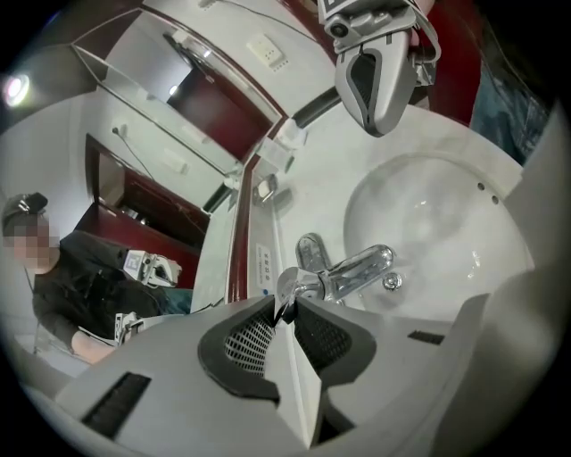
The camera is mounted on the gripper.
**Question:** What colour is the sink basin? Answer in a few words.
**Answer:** White

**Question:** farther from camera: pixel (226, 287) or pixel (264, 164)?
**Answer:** Pixel (264, 164).

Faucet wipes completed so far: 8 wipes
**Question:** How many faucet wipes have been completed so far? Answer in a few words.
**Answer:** 8 wipes

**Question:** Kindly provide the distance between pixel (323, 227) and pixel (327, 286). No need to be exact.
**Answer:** 16 centimetres.

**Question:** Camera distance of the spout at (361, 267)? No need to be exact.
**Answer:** 14 centimetres.

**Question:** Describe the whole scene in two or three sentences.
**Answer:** A wide-angle view shows a washbasin with a shiny metal faucet set in a pale countertop, with gripper jaws at the bottom and another gripper at the top. A large mirror on the wall reflects a person in a dark top and cap. Dark red doors or panels and pale walls can be seen around the room.

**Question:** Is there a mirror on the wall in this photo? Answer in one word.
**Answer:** Yes

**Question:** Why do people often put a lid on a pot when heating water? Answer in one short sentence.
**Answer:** A lid traps heat so the water boils faster.

